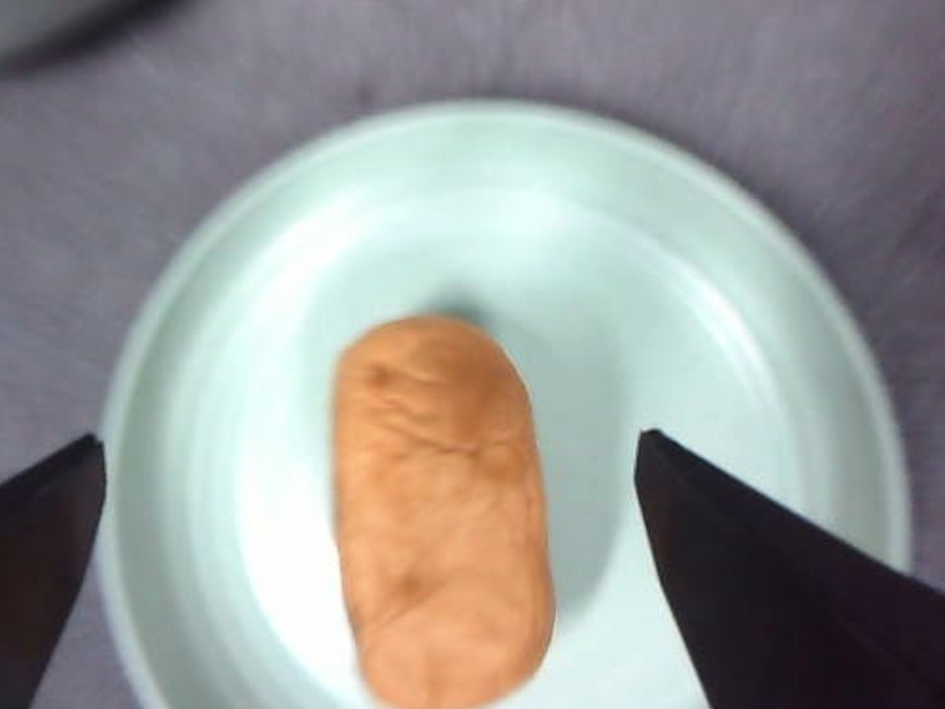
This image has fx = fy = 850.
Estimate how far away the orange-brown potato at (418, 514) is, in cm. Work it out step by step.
Real size ≈ 4.8 cm
Edges: (333, 522), (544, 504)
Size in the image = sqrt((544 - 333)^2 + (522 - 504)^2) = 212 px
Distance = focal length * real size / size in the image = 850 * 4.8 / 212 = 19.2 cm
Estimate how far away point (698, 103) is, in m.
0.247
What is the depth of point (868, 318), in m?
0.228
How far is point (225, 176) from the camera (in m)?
0.271
